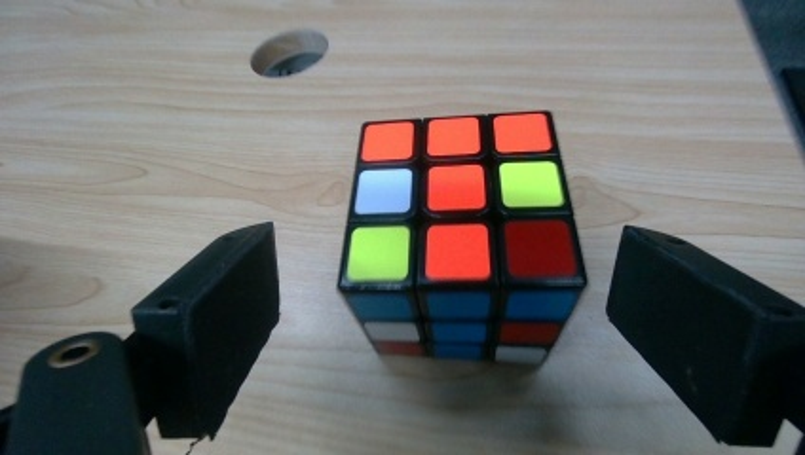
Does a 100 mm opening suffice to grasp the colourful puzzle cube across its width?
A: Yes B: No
A
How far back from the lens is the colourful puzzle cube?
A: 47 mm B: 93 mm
B
